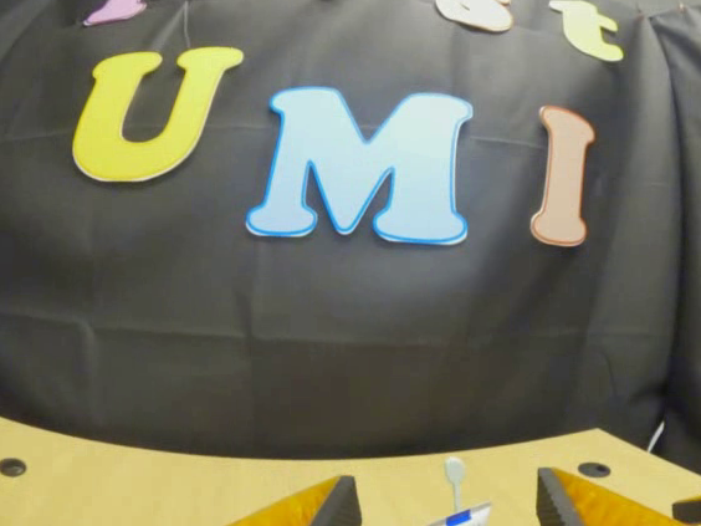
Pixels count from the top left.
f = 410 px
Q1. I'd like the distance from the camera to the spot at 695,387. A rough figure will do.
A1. 61 cm

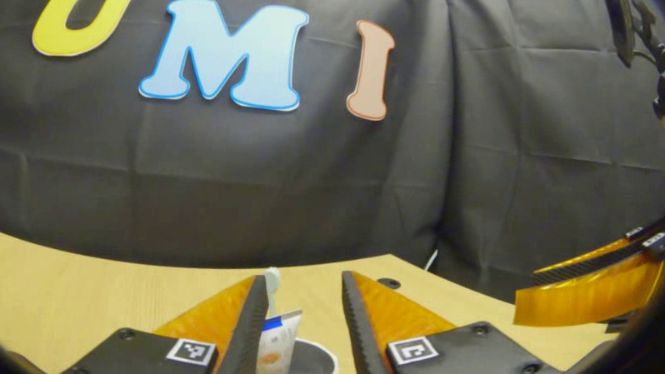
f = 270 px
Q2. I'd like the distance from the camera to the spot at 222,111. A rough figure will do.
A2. 58 cm

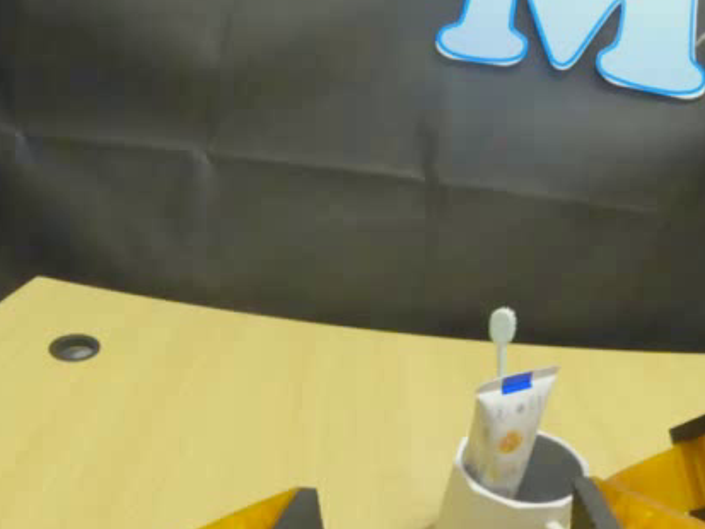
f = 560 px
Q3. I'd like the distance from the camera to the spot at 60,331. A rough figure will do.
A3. 56 cm

